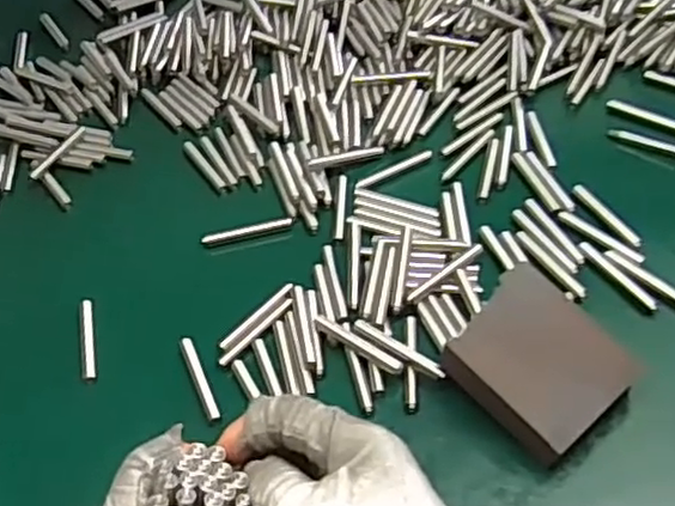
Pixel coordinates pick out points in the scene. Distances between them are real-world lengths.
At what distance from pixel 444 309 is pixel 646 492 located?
0.14 metres

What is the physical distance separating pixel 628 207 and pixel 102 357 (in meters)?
0.34

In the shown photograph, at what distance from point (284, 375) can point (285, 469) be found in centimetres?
12.0

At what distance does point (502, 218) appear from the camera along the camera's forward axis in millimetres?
502

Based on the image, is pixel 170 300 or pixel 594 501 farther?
pixel 170 300

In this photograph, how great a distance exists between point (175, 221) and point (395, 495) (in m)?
0.29

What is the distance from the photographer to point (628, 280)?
46.0 centimetres

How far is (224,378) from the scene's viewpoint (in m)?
0.44

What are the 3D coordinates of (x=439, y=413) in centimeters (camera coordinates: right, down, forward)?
(5.4, 8.4, 41.9)

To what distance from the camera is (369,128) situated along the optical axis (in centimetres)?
56.6

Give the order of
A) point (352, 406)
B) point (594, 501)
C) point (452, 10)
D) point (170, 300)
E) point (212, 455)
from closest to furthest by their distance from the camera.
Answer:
point (212, 455), point (594, 501), point (352, 406), point (170, 300), point (452, 10)

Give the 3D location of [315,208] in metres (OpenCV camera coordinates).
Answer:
(-0.014, -0.029, 0.518)

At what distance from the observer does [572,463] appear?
1.303 feet

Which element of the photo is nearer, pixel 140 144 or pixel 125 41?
pixel 140 144

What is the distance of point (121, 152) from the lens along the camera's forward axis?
58.0cm

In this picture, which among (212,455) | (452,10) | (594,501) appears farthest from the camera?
(452,10)

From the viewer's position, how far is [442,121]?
57.1cm

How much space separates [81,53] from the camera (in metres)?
0.66

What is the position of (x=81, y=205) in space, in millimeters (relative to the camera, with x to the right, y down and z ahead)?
(-178, -33, 549)

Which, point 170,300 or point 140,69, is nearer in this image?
point 170,300

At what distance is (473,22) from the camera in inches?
24.67

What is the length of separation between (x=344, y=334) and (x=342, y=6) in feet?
1.09

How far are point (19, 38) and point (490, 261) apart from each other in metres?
0.47
